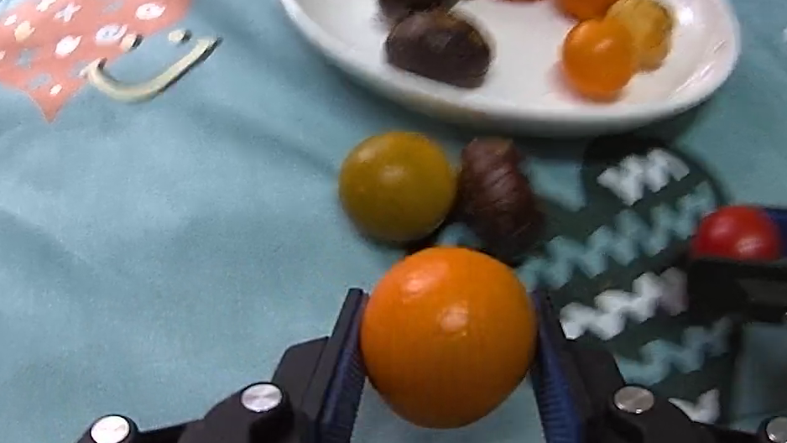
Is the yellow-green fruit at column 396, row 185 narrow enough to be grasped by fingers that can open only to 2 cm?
No
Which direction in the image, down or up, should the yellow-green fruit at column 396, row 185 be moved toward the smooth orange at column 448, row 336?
down
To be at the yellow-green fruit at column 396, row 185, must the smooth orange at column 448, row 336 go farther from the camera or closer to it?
farther
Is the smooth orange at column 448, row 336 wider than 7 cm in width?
No
